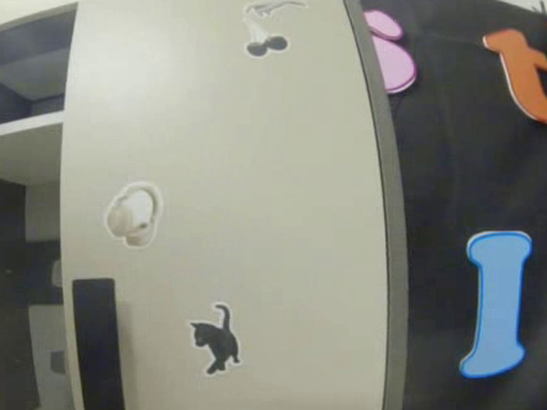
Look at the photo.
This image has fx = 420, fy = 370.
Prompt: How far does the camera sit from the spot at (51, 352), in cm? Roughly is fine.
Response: 57 cm

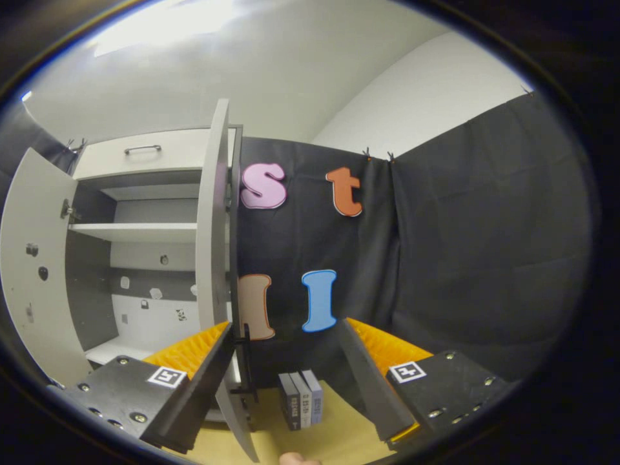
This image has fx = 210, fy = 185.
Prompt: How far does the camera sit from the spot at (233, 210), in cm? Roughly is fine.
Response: 44 cm

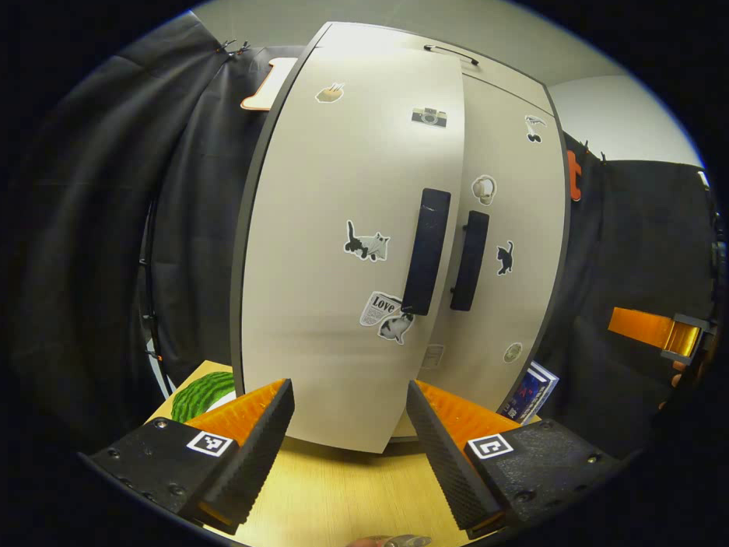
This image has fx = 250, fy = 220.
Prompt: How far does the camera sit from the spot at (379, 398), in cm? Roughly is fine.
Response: 26 cm

